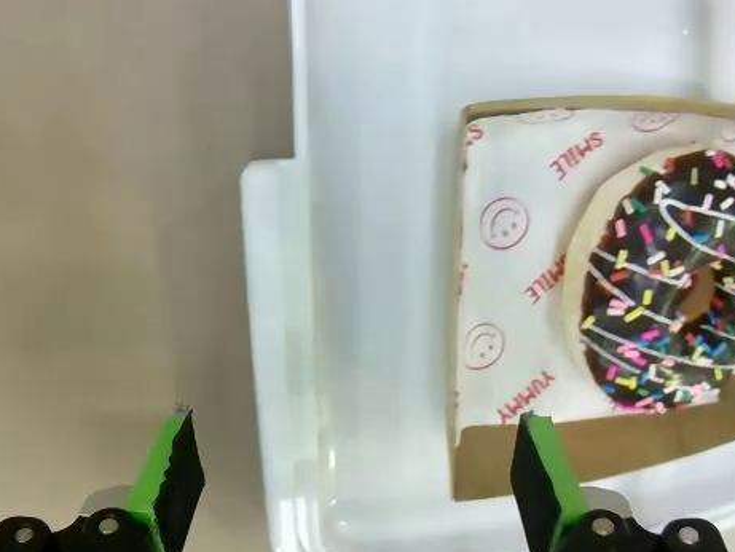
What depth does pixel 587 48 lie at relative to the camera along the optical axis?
173 mm

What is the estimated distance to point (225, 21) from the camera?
166 millimetres

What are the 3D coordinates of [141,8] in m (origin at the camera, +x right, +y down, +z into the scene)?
(-0.072, -0.086, 0.161)

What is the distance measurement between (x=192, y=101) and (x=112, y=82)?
0.093 ft

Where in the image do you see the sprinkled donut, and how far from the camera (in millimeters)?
[684,281], 164 millimeters

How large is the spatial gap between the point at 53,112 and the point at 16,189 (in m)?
0.03

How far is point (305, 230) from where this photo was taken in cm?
16.9

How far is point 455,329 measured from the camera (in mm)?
195

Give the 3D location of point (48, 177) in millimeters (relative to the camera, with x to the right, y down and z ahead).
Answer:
(-110, -34, 176)

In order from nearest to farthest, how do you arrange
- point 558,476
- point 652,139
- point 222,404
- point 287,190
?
point 558,476 < point 287,190 < point 652,139 < point 222,404

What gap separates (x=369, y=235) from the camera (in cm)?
18.7

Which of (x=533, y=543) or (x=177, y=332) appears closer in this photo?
(x=533, y=543)

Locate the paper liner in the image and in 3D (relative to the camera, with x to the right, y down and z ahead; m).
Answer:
(525,284), at (0.056, 0.003, 0.200)

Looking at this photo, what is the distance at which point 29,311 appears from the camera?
0.627 feet

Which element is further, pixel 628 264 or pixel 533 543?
pixel 628 264

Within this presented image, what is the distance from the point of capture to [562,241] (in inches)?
7.70

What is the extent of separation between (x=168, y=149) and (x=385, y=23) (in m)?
0.08

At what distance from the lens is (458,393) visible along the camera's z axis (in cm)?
20.9

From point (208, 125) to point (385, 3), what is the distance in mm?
68
